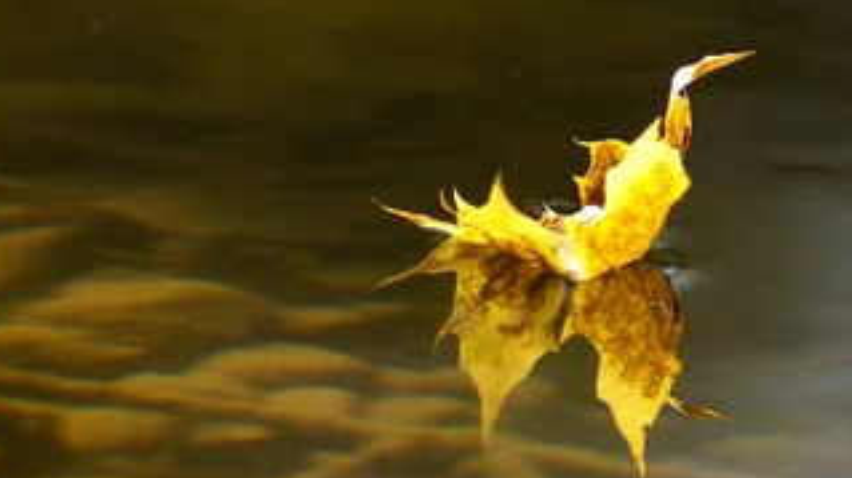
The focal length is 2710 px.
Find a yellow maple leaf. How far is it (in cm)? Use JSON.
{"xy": [602, 193], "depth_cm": 78.0}
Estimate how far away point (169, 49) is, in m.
0.866
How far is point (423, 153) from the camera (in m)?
0.807
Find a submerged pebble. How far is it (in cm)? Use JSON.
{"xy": [153, 311], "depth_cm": 72.1}
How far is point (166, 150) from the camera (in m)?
0.803
